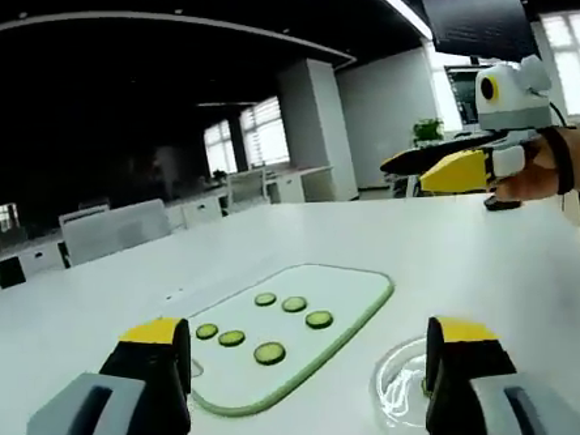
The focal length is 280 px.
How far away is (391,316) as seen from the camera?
0.920 feet

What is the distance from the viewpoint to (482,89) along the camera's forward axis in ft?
0.673

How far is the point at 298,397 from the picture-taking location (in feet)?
0.646

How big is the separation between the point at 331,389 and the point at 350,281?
0.193 metres

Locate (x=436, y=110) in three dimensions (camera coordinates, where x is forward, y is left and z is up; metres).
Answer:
(3.835, -2.420, 1.718)

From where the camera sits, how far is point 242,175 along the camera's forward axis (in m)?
2.635

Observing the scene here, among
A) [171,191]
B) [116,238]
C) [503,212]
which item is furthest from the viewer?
[171,191]

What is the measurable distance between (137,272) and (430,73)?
481.3cm

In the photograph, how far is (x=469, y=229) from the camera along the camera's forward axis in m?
0.442

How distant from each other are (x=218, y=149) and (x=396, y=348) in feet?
16.261

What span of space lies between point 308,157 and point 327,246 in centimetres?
409.2

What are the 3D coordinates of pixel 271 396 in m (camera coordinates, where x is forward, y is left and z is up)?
(0.197, 0.018, -0.152)

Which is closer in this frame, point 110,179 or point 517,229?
point 517,229

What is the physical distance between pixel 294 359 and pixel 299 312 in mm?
88

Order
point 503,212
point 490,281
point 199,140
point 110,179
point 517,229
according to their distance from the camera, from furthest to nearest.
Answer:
point 199,140 → point 110,179 → point 503,212 → point 517,229 → point 490,281

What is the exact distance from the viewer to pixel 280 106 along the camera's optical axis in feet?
15.209

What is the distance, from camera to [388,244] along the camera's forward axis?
488 mm

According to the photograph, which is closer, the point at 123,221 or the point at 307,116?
the point at 123,221

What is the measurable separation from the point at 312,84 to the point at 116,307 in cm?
436.3

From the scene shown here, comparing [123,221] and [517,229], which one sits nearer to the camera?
[517,229]

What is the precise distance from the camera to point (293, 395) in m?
0.201

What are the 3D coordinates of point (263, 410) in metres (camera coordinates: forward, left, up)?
(0.187, 0.024, -0.160)

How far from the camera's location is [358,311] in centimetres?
29.9
